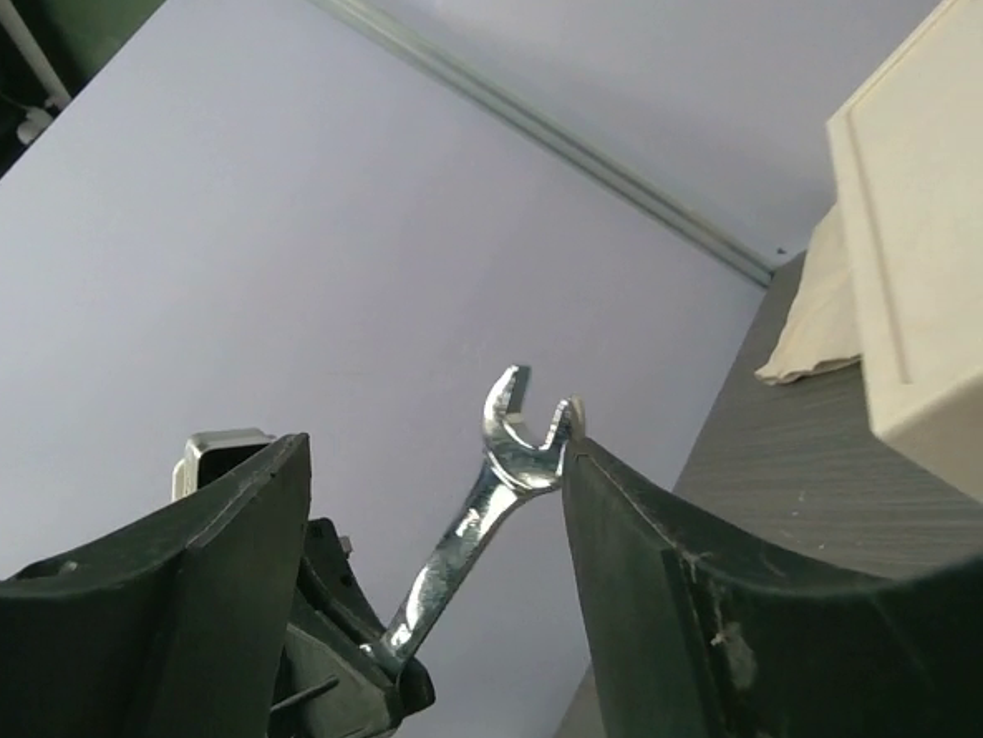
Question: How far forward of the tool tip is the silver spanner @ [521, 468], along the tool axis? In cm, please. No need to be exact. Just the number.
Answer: 1

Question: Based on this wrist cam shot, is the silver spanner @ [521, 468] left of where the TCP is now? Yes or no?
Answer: no

